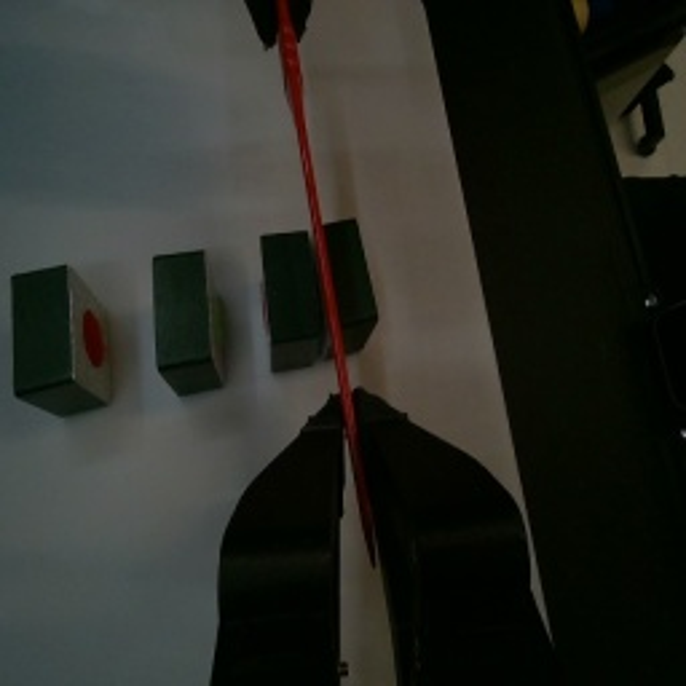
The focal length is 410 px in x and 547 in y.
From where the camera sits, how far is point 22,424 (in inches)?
6.80

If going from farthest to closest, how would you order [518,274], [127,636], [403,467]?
1. [518,274]
2. [127,636]
3. [403,467]

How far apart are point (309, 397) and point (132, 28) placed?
178mm

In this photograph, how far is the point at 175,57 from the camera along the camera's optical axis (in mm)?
219

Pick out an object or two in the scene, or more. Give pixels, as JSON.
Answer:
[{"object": "knife", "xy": [330, 288]}]

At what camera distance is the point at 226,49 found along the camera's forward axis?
0.224 meters

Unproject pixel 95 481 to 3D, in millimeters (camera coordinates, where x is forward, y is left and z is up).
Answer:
(172, 104, -41)

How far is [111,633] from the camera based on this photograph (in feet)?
0.528

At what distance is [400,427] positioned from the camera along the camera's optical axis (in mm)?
110

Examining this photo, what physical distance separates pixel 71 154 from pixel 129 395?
98 millimetres

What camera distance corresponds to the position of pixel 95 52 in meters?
0.214

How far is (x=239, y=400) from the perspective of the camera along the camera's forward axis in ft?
0.611

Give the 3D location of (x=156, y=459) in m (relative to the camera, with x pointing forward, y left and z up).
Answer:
(0.176, 0.080, -0.035)

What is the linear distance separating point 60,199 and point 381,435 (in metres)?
0.184

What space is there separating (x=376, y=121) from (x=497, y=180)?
2.81 inches

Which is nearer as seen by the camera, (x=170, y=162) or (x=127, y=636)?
(x=127, y=636)

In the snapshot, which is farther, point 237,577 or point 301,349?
point 301,349

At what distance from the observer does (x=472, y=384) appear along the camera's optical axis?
0.662 feet
